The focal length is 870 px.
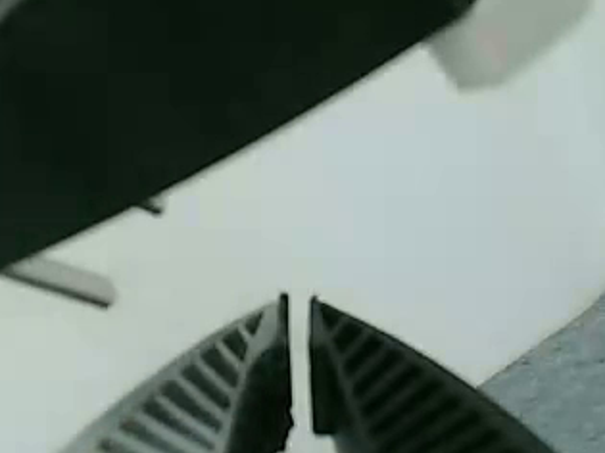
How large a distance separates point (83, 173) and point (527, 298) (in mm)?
728

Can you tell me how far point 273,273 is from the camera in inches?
24.43

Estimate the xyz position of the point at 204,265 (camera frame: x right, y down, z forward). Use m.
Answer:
(-0.065, 0.026, 0.592)

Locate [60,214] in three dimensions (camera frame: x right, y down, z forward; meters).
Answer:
(-0.019, -0.001, 0.070)

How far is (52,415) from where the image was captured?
1.762 ft

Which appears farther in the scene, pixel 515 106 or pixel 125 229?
pixel 515 106

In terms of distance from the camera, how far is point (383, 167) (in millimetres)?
674

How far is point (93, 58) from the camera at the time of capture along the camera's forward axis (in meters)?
0.062

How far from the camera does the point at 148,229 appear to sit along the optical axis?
571 millimetres

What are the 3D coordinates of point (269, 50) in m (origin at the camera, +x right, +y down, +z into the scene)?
(-0.002, -0.013, 0.062)

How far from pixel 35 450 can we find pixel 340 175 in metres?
0.276

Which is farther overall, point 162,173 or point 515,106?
point 515,106

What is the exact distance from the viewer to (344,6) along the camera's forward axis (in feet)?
0.195

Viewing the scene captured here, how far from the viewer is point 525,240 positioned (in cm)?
76.1

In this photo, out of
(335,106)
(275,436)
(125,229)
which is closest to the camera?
(275,436)

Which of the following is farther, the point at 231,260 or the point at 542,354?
the point at 542,354

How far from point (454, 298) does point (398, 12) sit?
2.190ft

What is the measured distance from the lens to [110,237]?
557 mm

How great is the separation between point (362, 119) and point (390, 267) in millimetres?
118

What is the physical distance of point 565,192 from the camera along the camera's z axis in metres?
0.794

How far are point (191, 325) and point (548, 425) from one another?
10.33 inches

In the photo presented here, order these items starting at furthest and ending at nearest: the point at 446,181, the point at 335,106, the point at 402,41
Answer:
the point at 446,181 > the point at 335,106 > the point at 402,41

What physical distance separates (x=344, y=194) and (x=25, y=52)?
594mm
